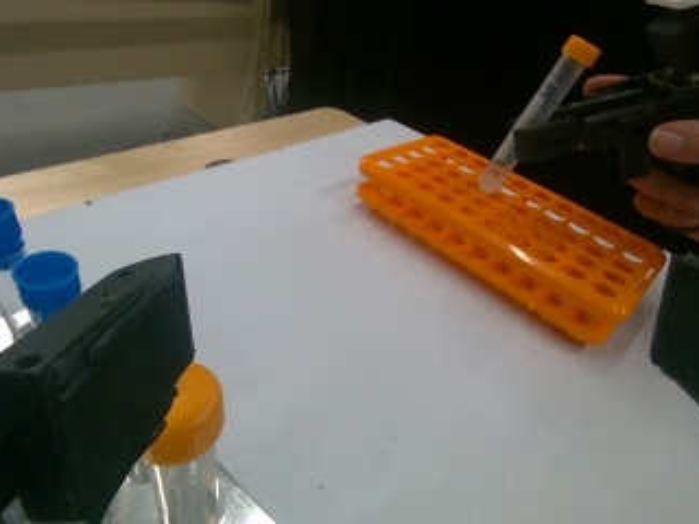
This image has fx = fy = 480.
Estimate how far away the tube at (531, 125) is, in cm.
33.3
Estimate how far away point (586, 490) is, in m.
0.252
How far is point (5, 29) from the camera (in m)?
1.184
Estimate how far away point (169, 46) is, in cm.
149.9
